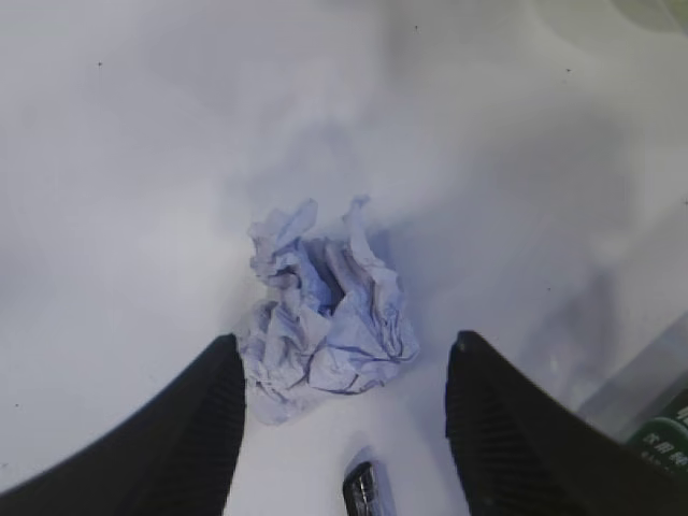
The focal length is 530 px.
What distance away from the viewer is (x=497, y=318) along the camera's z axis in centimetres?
20.4

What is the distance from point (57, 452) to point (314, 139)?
0.157 metres

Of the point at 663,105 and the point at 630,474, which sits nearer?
the point at 630,474

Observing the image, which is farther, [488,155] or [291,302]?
[488,155]

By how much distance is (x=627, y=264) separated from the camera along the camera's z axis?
20.5cm

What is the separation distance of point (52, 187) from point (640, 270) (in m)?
0.233

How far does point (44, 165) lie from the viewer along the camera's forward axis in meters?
0.213

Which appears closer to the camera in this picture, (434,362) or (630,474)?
(630,474)

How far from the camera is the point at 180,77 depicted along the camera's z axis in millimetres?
215

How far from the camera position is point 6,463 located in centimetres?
20.4

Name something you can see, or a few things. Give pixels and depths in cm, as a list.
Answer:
- waste paper (324, 312): 16.4 cm

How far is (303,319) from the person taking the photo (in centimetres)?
15.5

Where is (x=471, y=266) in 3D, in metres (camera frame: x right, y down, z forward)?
(0.049, 0.011, 0.206)

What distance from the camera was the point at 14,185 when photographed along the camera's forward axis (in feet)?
0.698

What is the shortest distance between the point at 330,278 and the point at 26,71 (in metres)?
0.153

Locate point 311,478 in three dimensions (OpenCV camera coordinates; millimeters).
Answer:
(-13, 91, 201)

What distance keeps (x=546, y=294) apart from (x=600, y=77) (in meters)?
0.089

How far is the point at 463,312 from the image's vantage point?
20.5 cm
